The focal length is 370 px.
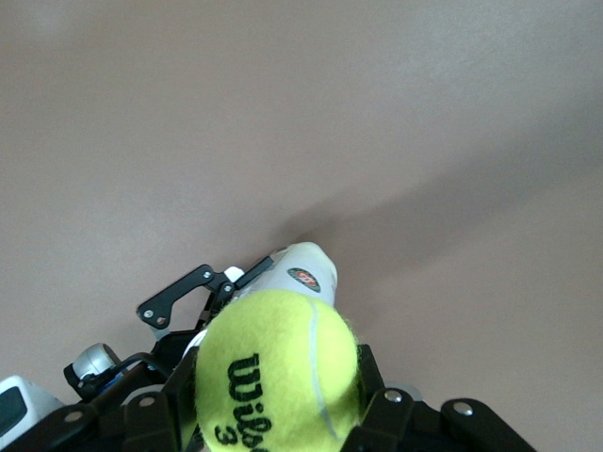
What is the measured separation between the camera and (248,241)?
40.4 cm

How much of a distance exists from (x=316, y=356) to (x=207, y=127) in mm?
315

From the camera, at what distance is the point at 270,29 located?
0.354m

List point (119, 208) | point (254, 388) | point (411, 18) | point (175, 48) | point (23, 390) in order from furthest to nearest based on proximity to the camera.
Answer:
point (119, 208), point (175, 48), point (411, 18), point (23, 390), point (254, 388)

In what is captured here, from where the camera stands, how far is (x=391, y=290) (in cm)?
40.1

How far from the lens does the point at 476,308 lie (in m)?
0.395

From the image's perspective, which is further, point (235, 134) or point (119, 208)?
point (119, 208)

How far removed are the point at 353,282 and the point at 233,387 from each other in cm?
29.5

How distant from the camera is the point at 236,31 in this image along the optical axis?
358mm

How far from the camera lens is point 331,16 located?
34.5cm

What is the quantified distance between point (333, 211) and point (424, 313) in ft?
0.501

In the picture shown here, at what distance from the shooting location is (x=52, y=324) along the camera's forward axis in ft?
1.482

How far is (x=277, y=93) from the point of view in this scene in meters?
0.367

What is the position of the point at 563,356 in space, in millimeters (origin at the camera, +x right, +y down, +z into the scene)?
(285, 142, 396)

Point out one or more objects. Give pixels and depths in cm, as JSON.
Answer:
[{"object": "can", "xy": [297, 271], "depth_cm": 25.7}]

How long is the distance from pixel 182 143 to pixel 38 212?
197 mm

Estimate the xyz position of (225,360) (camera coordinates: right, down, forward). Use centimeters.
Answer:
(-2.7, 4.6, 12.5)

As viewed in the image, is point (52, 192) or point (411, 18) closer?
point (411, 18)
